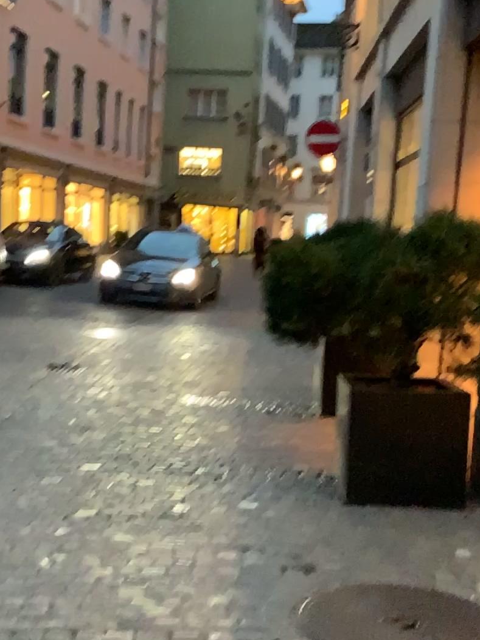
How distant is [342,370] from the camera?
4.84 m

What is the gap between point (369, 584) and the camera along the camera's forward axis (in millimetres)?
3751

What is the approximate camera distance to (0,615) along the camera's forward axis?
3.26m

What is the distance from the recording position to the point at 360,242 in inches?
190

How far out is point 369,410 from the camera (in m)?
4.80

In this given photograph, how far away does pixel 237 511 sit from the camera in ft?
15.5

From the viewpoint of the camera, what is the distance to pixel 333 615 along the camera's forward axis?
3.39m
